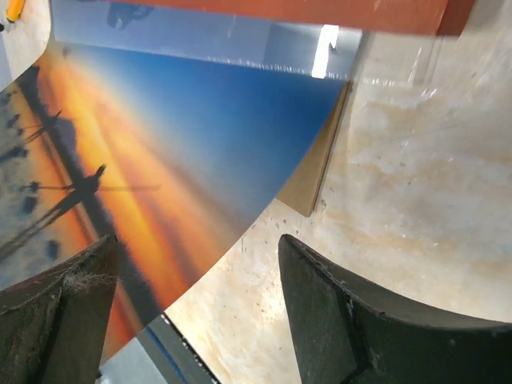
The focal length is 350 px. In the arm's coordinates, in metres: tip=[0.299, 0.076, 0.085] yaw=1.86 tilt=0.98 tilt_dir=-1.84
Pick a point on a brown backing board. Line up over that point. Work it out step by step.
Brown backing board: at (298, 194)
Spot straight below the gripper: (271, 212)
Offset right in the image ≈ -0.002 m
Offset up in the image ≈ 0.004 m
Image right, in the arm's axes = (cos(yaw), sin(yaw)) = (cos(1.86), sin(1.86)) = (-0.285, 0.958)
Image up, in the arm's axes = (-sin(yaw), cos(yaw)) = (-0.958, -0.285)
Move = offset right * image right + offset up * image up = -0.002 * (-0.285, 0.958) + 0.004 * (-0.958, -0.285) = (-0.003, -0.003) m
Goal = tip + move = (0.299, 0.076) + (-0.003, -0.003) = (0.296, 0.073) m
Length of the move = sqrt((-0.003)^2 + (-0.003)^2) = 0.004 m
Lined up to begin with (within 0.02 m)? 0.004 < 0.02, so yes
